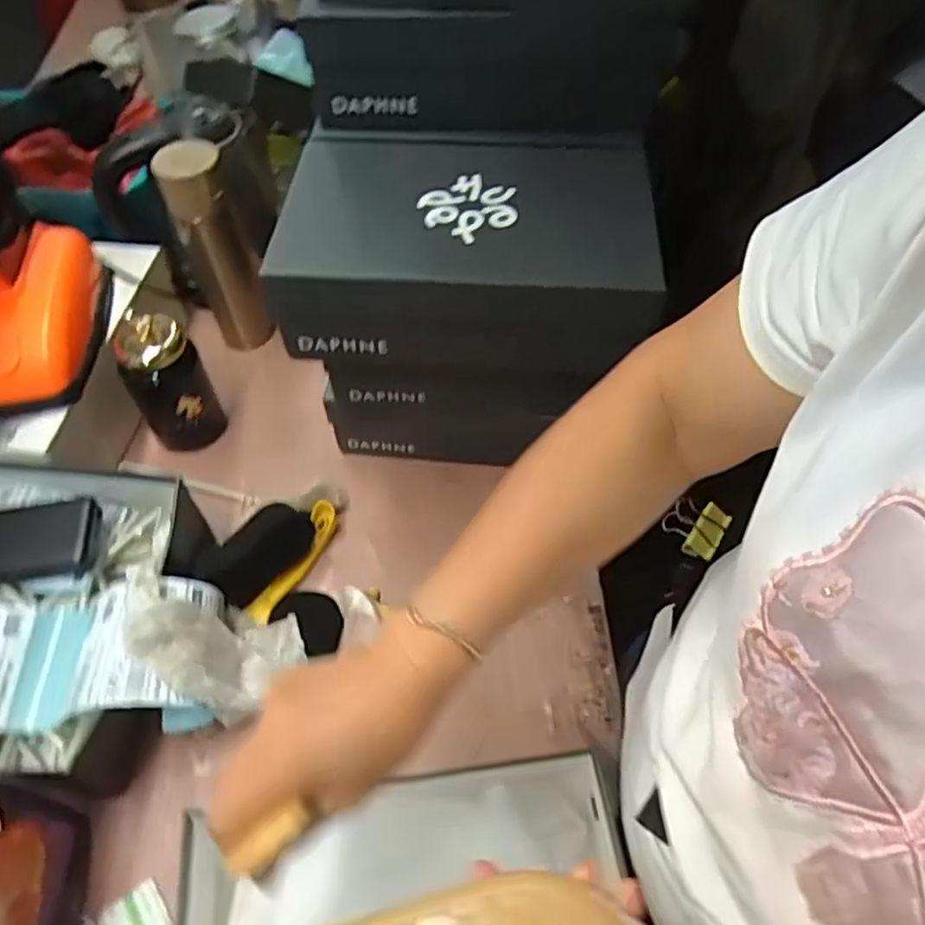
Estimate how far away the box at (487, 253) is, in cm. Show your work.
Endpoints: (265, 253), (663, 271)
Actual size: about 34.2 cm
Size in the image = sqrt((663 - 265)^2 + (271 - 253)^2) = 398 px
Focal length: about 690 px
Distance = focal length * actual size / size in the image = 690 * 34.2 / 398 = 59.3 cm
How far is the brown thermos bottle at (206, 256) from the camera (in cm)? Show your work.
Endpoints: (178, 140), (254, 348)
Actual size: about 24.5 cm
Size in the image = sqrt((254 - 178)^2 + (348 - 140)^2) = 221 px
Distance = focal length * actual size / size in the image = 690 * 24.5 / 221 = 76.5 cm
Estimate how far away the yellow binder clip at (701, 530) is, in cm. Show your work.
Endpoints: (666, 514), (722, 542)
Actual size: about 4.7 cm
Size in the image = sqrt((722 - 666)^2 + (542 - 514)^2) = 63 px
Distance = focal length * actual size / size in the image = 690 * 4.7 / 63 = 51.5 cm
